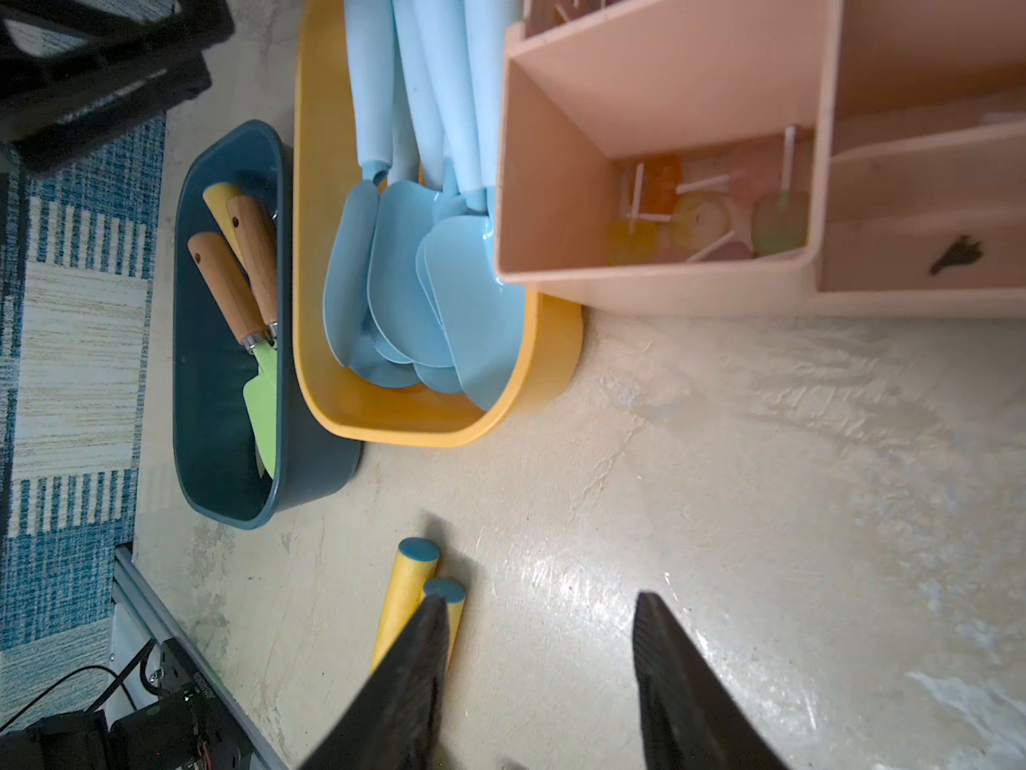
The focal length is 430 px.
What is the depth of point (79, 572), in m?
0.600
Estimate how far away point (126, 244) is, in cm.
58.0
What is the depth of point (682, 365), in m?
0.195
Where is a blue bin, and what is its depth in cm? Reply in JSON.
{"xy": [227, 490], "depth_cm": 34.2}
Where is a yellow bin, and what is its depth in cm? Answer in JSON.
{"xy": [329, 380], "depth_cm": 24.6}
